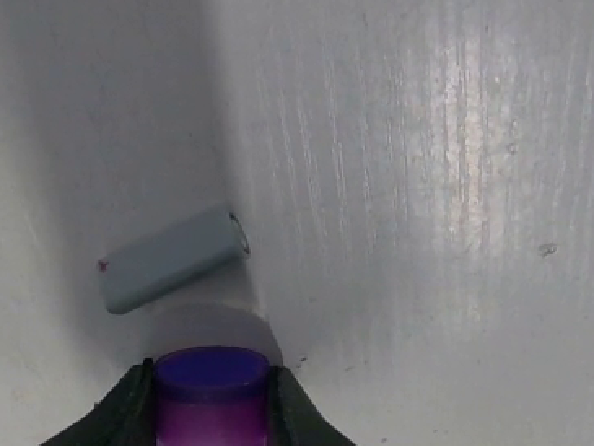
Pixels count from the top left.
Would cropping away the right half of the photo leave the grey cap seen at (174,259) in it?

Yes.

In normalised coordinates running from -1 at the left edge to +1 at the right edge, is the grey cap seen at (174,259)'s horizontal coordinate negative or positive?

Negative.

